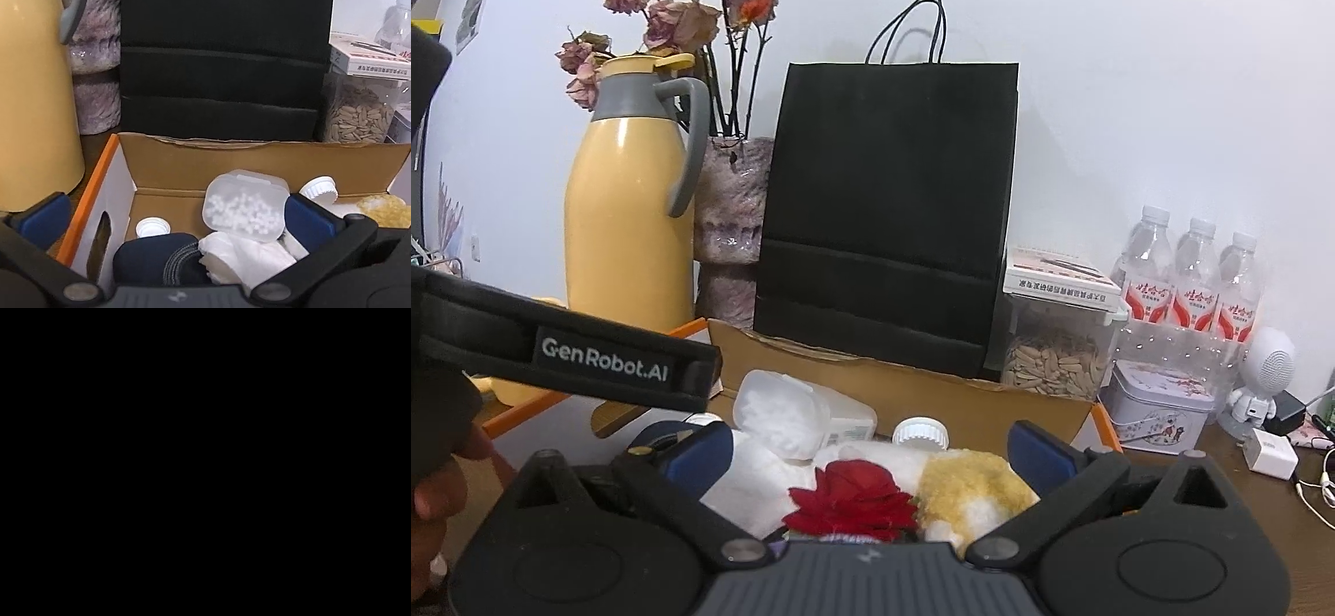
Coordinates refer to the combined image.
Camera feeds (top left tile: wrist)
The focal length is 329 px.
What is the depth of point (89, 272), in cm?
19.5
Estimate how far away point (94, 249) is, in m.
0.212
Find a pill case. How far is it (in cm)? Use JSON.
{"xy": [245, 205], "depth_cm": 24.1}
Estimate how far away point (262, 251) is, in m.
0.219
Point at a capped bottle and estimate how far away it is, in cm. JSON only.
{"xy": [152, 227], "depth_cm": 27.3}
